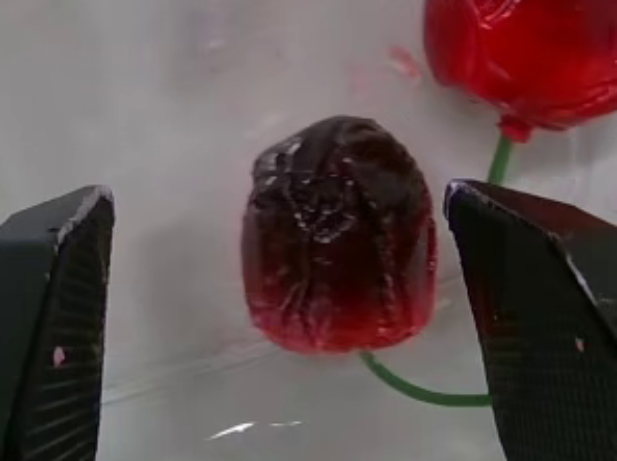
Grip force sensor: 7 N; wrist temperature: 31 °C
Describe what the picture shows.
Two black gripper jaws are on either side of a shiny dark red object with a green stem, with a brighter red one at the upper right, on a pale surface.

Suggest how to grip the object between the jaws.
Gently, by its sides

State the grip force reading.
The grip force reading is 7 N.

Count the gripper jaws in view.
Two

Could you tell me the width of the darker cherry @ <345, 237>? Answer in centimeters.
2.5 centimeters.

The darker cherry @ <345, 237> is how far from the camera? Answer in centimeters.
9.8 centimeters.

